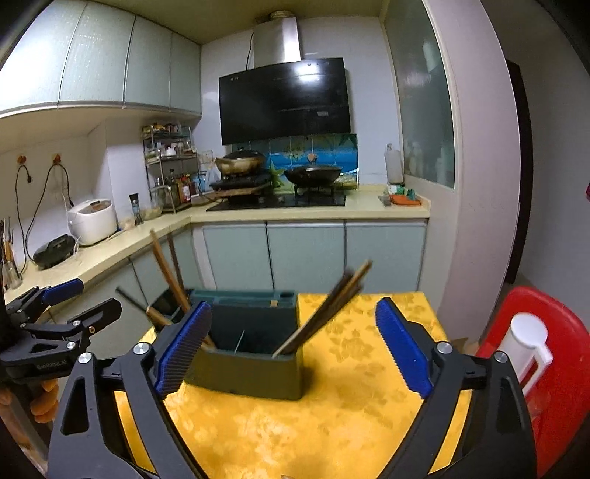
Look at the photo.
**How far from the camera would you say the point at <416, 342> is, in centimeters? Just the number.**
7.5

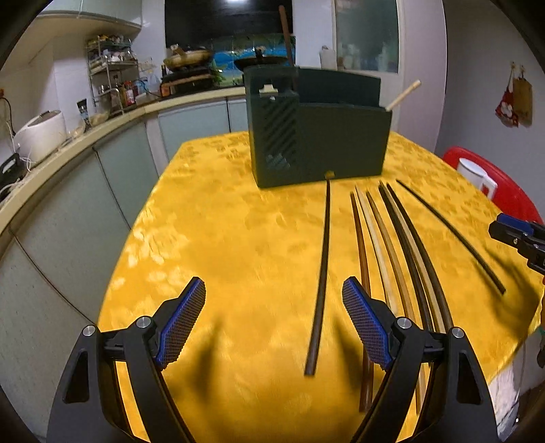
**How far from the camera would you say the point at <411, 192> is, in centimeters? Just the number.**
27.7

